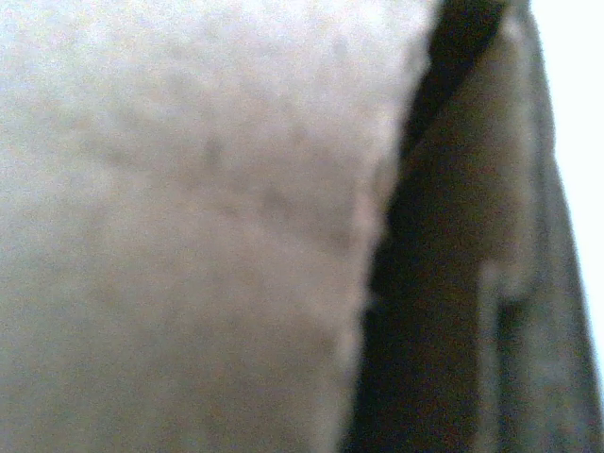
sensor-to-pixel column 583, row 176 distance: 21 centimeters
pixel column 584, row 164–pixel column 583, row 202 distance: 2 centimeters
pixel column 589, row 108 z distance from camera: 22 centimeters
pixel column 589, row 108–pixel column 595, row 289 distance: 11 centimeters
